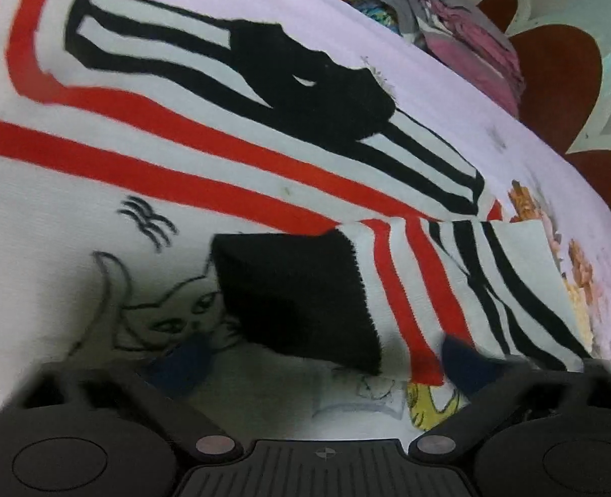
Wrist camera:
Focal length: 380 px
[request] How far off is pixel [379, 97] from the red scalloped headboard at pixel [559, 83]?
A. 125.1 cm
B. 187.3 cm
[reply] A
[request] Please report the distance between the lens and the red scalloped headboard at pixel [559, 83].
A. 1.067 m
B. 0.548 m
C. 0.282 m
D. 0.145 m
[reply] A
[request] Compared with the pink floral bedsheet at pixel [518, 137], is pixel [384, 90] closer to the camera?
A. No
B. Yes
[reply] B
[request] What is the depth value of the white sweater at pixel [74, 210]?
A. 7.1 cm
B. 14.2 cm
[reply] B
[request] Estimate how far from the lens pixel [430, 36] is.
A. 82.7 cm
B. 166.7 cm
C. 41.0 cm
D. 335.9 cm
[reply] A
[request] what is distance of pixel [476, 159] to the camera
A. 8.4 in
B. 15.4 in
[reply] B
